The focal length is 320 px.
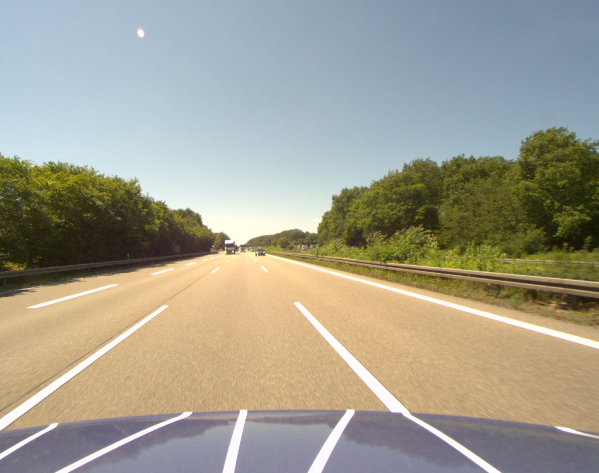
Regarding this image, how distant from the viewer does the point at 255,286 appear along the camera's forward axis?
1325 centimetres

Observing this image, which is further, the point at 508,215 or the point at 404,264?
the point at 508,215

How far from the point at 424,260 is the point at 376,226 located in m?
59.5

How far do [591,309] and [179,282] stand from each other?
14038 millimetres

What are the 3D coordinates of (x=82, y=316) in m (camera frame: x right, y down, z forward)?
(-5.65, 2.08, 7.22)

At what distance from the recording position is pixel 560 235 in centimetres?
4637

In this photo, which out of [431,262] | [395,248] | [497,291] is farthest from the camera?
[395,248]

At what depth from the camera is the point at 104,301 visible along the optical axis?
30.8 feet

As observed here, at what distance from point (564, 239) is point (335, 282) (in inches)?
1755

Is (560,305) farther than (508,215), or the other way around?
(508,215)

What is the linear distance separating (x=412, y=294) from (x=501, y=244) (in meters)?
38.6

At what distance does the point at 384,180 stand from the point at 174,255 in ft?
148

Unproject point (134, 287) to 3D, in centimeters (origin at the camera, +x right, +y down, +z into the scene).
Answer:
(-761, 232, 1325)

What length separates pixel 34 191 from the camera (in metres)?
15.0

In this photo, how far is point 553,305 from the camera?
9.46m

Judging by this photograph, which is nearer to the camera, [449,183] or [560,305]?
[560,305]

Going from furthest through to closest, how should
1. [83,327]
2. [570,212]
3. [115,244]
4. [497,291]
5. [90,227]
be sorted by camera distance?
1. [570,212]
2. [115,244]
3. [90,227]
4. [497,291]
5. [83,327]

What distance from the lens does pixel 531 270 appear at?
9829mm

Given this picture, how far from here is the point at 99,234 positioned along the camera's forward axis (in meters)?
23.9

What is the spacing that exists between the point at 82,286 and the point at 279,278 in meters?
9.77

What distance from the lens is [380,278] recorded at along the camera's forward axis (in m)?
15.2

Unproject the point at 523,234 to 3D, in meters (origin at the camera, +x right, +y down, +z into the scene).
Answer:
(25.66, 0.02, 42.98)

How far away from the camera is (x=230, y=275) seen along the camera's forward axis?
730 inches
